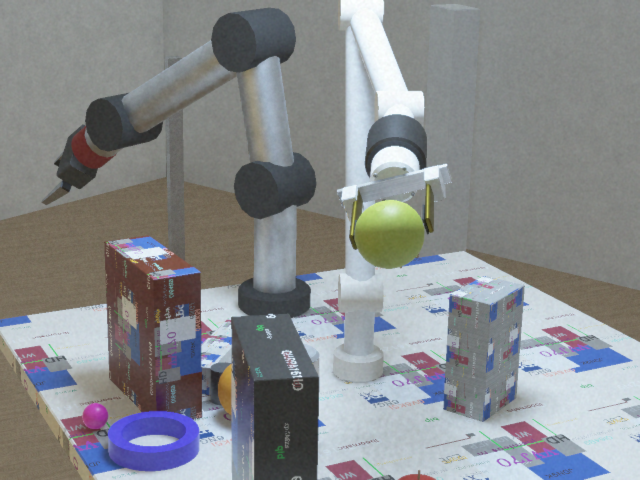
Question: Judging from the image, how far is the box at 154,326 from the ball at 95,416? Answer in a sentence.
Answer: In the real scene, the box at 154,326 and the ball at 95,416 are separated by 0.13 meters, point to point.

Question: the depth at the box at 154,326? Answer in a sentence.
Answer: The picture puts the box at 154,326 at a depth of 1.43 meters.

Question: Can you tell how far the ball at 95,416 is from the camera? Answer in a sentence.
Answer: The ball at 95,416 appears at a camera distance of 1.45 meters.

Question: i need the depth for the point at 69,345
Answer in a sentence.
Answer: Looking through the camera, the point at 69,345 is about 1.72 meters away.

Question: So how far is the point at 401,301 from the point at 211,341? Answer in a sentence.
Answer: A straight line from the point at 401,301 to the point at 211,341 would be 0.39 meters long.

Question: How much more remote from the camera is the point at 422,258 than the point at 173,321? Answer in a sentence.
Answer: The distance from the camera to the point at 422,258 minus the distance to the point at 173,321 comes out to 0.68 meters.

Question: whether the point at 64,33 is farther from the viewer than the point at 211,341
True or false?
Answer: true

